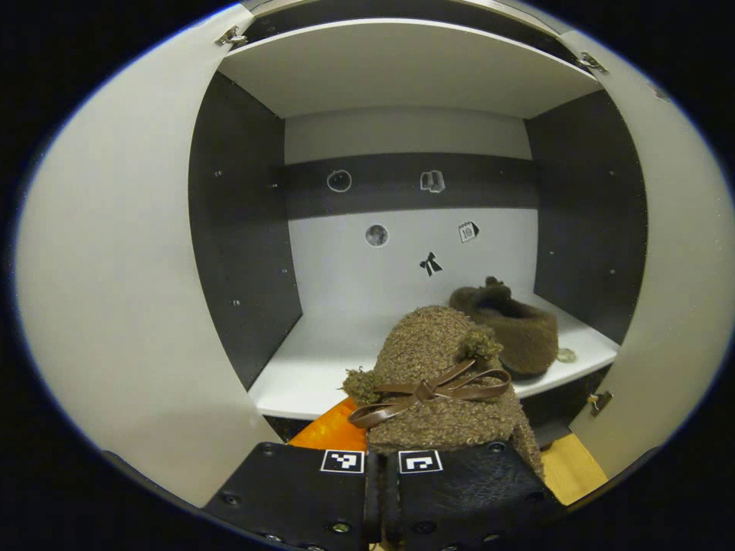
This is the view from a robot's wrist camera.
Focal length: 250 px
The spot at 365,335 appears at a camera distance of 36 centimeters.
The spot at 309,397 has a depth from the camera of 23 centimeters.
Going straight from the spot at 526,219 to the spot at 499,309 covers 26 centimeters.
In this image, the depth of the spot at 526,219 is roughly 40 centimeters.
